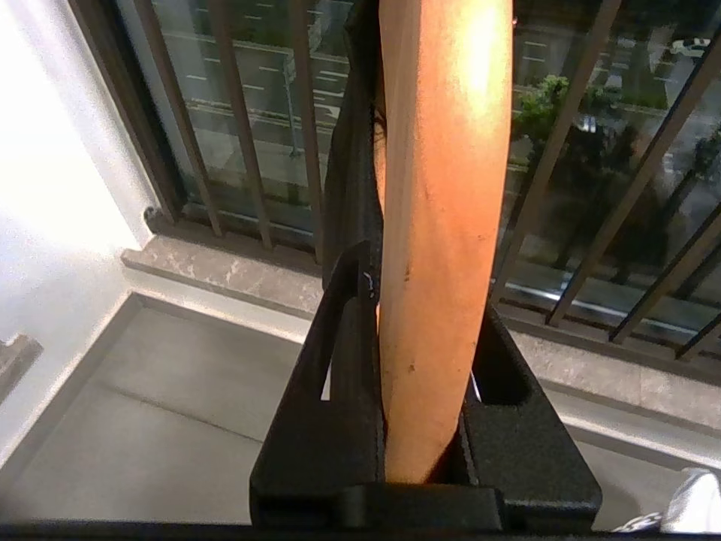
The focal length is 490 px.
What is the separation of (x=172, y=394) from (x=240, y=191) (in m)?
0.598

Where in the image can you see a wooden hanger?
(441,226)

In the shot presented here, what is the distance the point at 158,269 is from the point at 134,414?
1.293ft

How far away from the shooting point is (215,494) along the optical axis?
115.3 cm

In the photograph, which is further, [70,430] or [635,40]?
[70,430]

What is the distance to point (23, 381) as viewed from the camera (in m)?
1.138

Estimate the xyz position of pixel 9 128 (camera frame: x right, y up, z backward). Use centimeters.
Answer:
(-62.6, 25.2, -86.5)

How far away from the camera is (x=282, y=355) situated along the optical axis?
1.349 meters

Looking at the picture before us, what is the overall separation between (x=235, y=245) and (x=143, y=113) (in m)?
0.344

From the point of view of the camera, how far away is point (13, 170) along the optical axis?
2.983ft

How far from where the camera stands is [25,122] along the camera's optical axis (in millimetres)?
888

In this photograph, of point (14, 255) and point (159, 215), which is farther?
point (159, 215)

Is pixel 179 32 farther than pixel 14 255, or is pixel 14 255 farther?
pixel 14 255

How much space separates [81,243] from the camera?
114.0 cm

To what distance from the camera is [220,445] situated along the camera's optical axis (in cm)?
121.9

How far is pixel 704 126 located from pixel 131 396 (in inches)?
53.08

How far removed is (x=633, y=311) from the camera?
3.102 feet

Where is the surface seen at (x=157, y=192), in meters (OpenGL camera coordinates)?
(-0.478, 0.183, -1.147)
